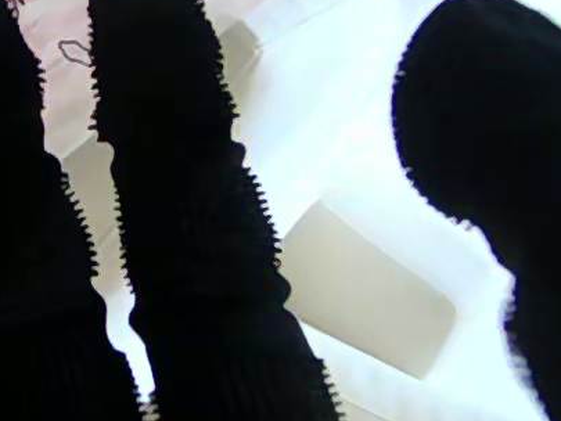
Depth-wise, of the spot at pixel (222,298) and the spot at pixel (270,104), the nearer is the spot at pixel (222,298).
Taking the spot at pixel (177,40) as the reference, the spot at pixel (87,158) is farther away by 40 centimetres.
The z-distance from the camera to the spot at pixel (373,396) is 52 centimetres.
